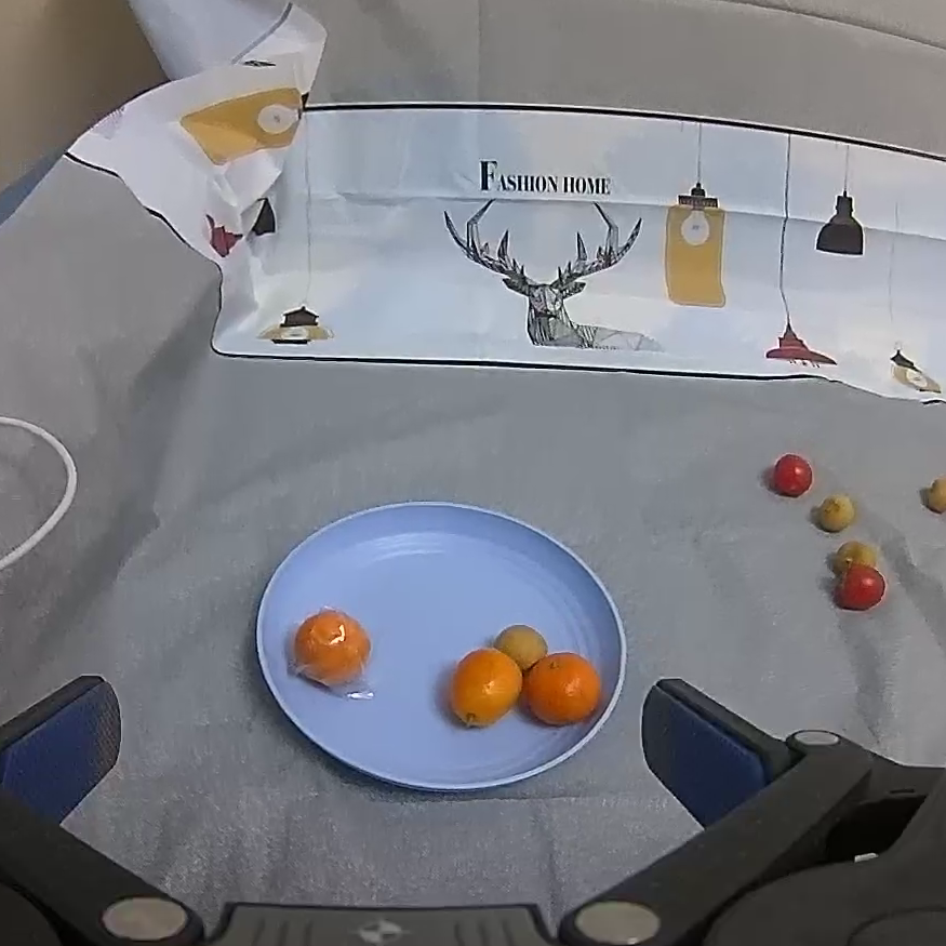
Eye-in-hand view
Cutting the photo along a vertical line between the red tomato located at (790, 478) and the small yellow fruit located at (520, 644), which half, right or left, would the red tomato located at (790, 478) end up in? right
To keep the red tomato located at (790, 478) from colliding with the small yellow fruit located at (520, 644), which sideways direction in the image should it not be moved, left or right? left
